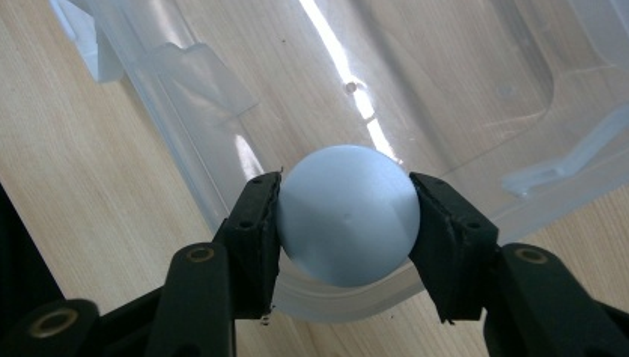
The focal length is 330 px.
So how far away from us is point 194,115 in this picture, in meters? 0.197
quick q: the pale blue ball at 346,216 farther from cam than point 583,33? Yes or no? No
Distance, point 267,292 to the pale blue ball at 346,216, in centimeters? 2.6
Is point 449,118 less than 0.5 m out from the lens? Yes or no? Yes
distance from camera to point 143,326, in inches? 2.5
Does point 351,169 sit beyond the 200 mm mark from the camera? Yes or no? No
